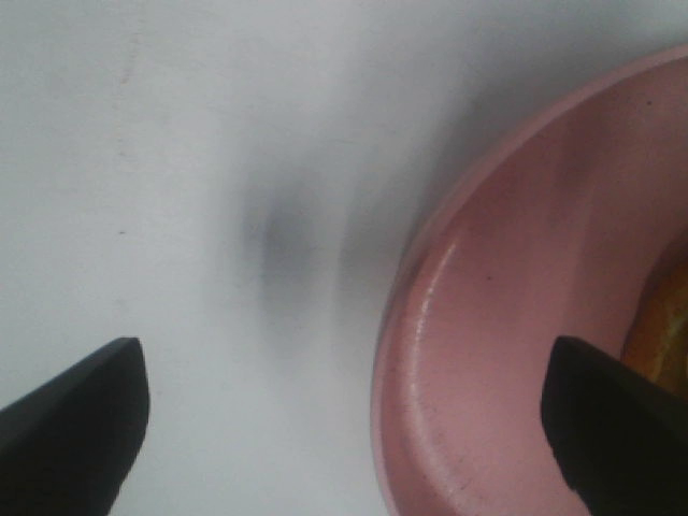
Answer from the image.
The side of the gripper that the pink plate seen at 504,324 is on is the right.
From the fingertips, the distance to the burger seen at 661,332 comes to 0.121 meters.
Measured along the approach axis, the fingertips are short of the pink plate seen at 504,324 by 0.059 meters.
